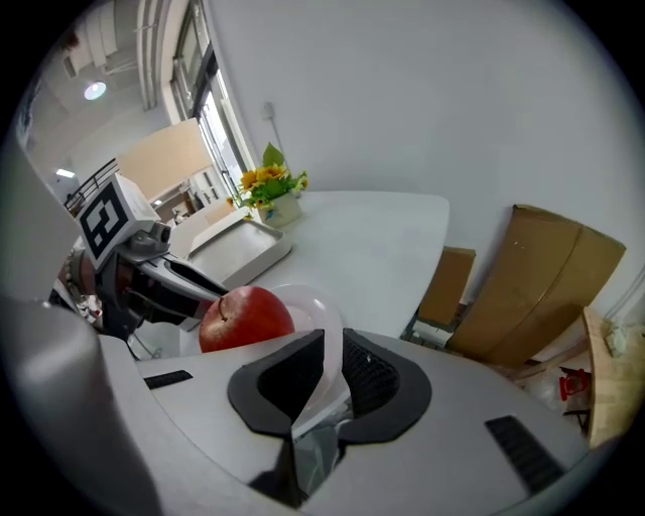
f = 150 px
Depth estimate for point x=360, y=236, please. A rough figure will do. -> 11 in
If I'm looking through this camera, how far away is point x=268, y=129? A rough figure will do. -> 29 in
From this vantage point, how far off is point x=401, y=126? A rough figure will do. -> 15 in
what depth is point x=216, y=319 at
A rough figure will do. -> 4 in
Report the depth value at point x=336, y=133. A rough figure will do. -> 21 in
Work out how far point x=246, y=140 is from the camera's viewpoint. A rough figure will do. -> 35 in
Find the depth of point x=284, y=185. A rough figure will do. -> 14 in
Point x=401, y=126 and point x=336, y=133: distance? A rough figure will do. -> 11 in
